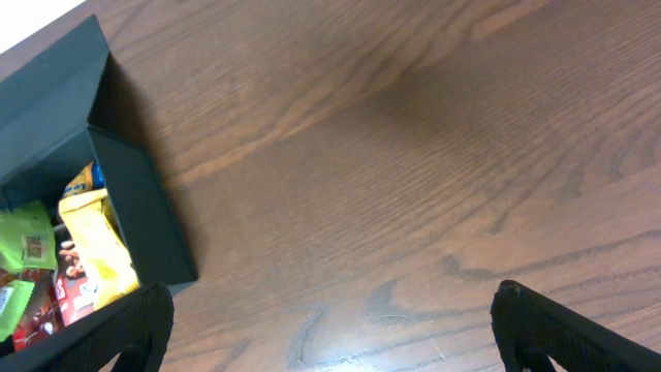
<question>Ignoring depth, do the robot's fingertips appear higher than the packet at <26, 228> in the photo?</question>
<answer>no</answer>
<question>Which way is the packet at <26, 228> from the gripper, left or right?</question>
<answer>left</answer>
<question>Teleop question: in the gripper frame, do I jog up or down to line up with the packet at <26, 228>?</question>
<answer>down</answer>
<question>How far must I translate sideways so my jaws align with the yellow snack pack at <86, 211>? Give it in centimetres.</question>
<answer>23.4 left</answer>
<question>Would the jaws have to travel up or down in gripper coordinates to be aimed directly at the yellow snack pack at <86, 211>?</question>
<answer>down</answer>
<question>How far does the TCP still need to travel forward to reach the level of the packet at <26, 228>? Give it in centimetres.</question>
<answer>20.7</answer>
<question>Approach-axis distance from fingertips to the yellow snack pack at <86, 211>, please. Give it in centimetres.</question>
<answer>20.7</answer>
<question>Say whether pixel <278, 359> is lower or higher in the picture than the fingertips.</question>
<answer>lower</answer>
